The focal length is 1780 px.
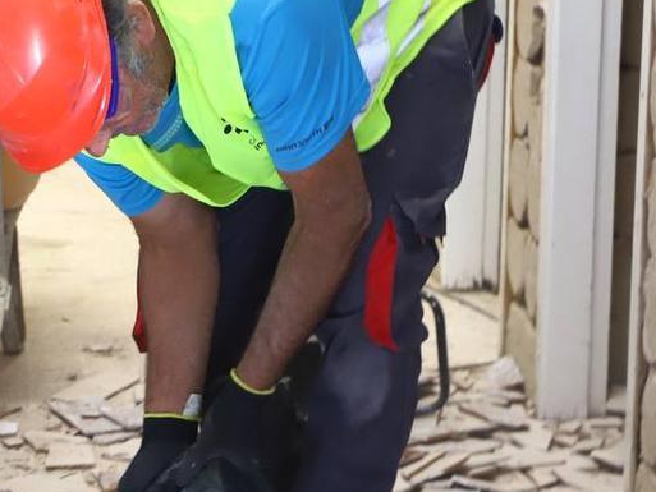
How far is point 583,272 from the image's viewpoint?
3927mm

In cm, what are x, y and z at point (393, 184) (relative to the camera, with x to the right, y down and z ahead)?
(10, -10, 282)

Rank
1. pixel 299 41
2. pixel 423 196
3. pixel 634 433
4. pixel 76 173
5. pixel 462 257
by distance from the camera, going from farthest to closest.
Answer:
1. pixel 76 173
2. pixel 462 257
3. pixel 634 433
4. pixel 423 196
5. pixel 299 41

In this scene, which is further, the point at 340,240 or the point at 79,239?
the point at 79,239

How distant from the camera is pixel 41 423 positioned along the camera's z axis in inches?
160

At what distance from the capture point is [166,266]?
287 centimetres

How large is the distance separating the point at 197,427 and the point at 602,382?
1442 mm

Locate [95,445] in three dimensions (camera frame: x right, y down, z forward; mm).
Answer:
(-518, 445, 3941)

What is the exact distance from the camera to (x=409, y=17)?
272 centimetres

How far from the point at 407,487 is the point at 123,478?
3.49 feet

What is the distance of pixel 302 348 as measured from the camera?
3.08 meters

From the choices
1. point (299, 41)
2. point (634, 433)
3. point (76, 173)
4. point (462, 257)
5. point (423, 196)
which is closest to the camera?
point (299, 41)

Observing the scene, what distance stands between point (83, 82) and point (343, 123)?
36 cm

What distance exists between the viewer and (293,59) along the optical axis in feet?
7.50

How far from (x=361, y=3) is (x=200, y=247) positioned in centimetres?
54

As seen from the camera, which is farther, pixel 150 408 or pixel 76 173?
pixel 76 173

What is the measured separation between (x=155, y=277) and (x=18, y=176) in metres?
1.34

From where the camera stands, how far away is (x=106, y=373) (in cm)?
441

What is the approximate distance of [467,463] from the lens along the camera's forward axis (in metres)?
3.85

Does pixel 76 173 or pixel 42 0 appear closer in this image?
pixel 42 0

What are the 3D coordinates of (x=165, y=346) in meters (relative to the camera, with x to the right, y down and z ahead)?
(-0.26, 0.16, 2.88)

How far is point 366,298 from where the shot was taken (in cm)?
284

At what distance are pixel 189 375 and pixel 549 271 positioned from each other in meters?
1.28
